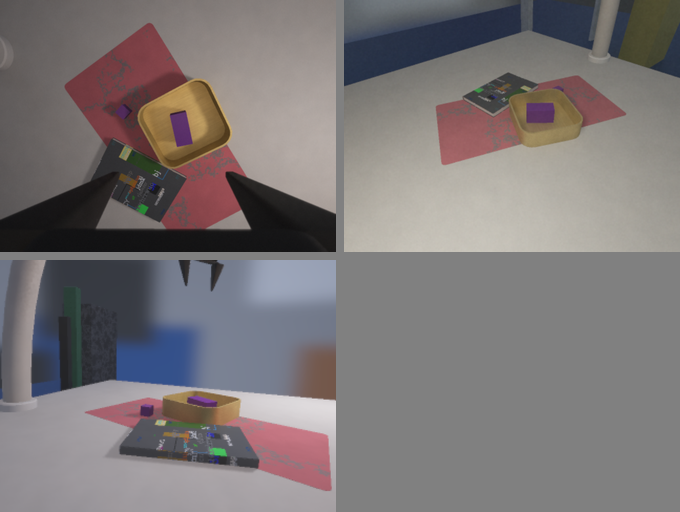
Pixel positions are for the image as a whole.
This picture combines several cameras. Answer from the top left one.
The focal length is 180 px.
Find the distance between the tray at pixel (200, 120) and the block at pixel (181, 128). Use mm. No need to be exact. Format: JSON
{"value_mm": 66}

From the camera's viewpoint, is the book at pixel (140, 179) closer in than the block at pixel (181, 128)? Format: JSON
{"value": false}

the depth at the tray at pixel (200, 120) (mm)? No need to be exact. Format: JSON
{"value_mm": 436}

